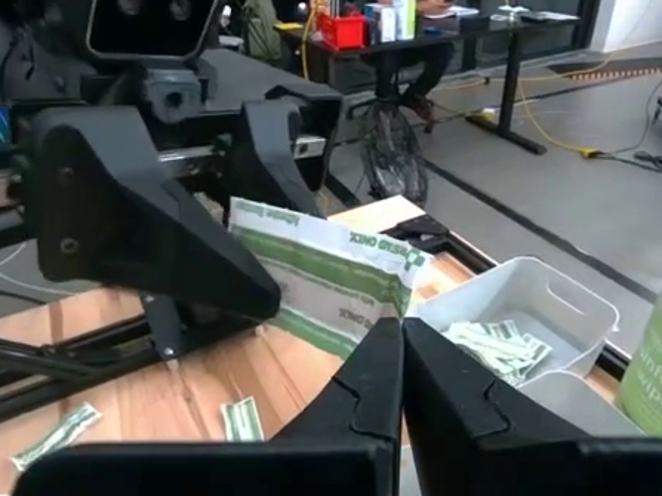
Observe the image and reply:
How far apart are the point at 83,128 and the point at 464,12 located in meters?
2.834

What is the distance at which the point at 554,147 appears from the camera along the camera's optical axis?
3048 millimetres

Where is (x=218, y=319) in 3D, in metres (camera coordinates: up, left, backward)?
(-0.087, 0.136, -0.592)

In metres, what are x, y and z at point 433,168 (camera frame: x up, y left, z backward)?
(0.482, -0.622, -2.869)

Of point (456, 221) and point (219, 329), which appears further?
point (456, 221)

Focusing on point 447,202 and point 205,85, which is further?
point 447,202

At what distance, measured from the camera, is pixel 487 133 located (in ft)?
10.722

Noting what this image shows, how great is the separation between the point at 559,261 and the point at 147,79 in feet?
7.079

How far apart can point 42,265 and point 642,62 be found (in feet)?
18.335

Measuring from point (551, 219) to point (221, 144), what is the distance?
7.980 feet

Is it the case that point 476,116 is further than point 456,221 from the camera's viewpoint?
Yes

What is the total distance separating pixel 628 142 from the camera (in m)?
2.997

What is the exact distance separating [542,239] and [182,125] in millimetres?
2278

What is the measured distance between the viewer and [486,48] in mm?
4044

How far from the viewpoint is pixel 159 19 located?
176 millimetres

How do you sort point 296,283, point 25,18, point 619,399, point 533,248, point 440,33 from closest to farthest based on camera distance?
point 296,283
point 25,18
point 619,399
point 533,248
point 440,33

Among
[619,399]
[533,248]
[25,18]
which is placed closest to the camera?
[25,18]

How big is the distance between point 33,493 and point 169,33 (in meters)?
0.178

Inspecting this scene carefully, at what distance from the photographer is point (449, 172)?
9.253 feet

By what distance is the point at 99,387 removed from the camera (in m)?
0.543

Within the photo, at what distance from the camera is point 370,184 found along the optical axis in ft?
6.887

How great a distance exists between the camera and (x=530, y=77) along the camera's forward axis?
166.32 inches

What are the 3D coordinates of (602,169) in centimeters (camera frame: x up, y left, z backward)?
(47.0, -162.5, -276.7)
